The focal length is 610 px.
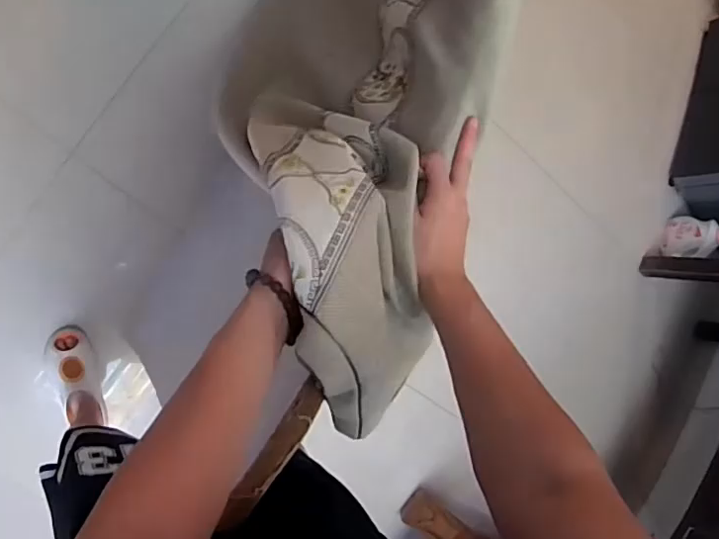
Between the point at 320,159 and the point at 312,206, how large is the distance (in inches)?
2.88

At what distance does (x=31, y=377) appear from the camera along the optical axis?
1249 millimetres

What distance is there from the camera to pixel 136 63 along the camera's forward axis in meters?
1.32

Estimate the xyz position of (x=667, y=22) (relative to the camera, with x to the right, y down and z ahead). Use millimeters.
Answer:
(1209, -821, 1942)

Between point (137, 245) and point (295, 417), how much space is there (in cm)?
89.9

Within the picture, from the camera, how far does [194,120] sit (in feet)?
4.56

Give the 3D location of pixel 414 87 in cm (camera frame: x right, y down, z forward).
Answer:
(6.9, -21.1, 69.7)

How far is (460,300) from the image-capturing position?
1.842 ft

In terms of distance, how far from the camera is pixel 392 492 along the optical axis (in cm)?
171.8

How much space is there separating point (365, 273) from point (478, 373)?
0.14 meters

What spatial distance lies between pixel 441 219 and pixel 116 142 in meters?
1.01

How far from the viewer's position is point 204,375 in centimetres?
46.2

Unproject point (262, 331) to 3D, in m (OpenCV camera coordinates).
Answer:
(-0.080, 0.052, 0.507)

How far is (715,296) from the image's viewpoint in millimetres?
1924

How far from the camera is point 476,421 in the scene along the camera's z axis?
0.48 meters

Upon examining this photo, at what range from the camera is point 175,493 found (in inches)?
14.89
